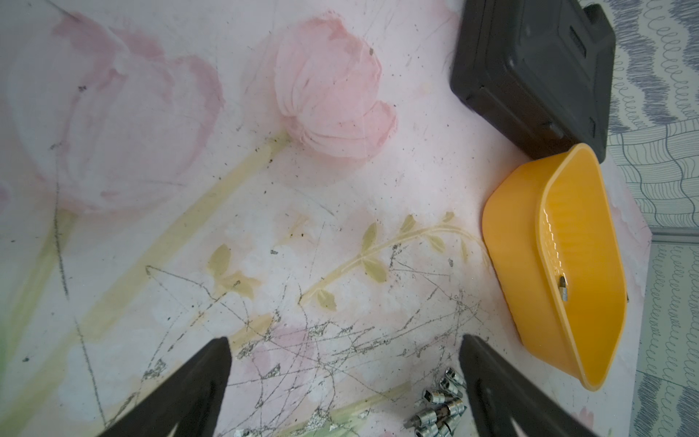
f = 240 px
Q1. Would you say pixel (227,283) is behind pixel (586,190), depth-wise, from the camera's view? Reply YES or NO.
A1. NO.

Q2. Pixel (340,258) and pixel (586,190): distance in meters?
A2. Around 0.325 meters.

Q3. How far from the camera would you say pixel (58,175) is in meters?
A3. Around 0.120 meters.

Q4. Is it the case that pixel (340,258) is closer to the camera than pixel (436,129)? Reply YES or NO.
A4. YES.

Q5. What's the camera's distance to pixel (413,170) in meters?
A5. Around 0.235 meters.

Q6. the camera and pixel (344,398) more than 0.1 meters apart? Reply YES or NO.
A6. YES.

